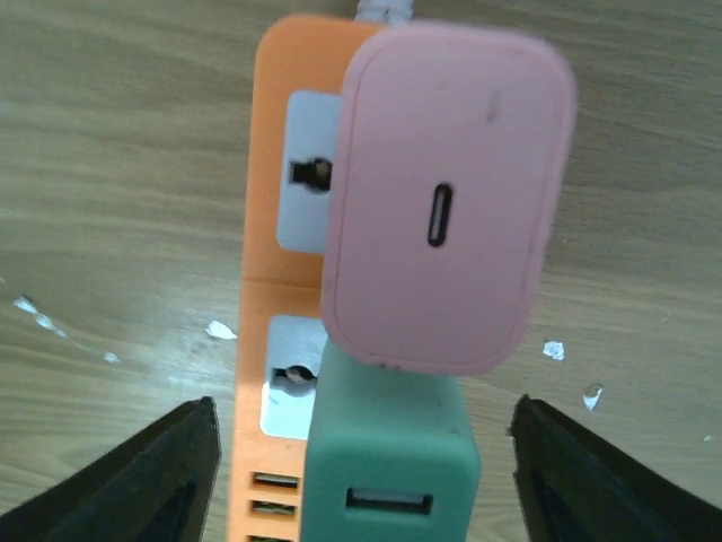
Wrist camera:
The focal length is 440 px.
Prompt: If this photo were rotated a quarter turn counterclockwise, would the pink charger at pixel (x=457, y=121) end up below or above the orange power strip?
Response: above

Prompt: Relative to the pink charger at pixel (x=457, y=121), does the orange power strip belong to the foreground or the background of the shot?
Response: the background

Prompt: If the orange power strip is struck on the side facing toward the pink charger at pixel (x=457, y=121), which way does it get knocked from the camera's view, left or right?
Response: left

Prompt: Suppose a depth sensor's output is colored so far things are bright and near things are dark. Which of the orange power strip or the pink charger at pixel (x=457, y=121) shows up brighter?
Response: the orange power strip

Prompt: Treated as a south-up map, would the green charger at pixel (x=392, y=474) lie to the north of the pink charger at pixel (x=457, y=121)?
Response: yes

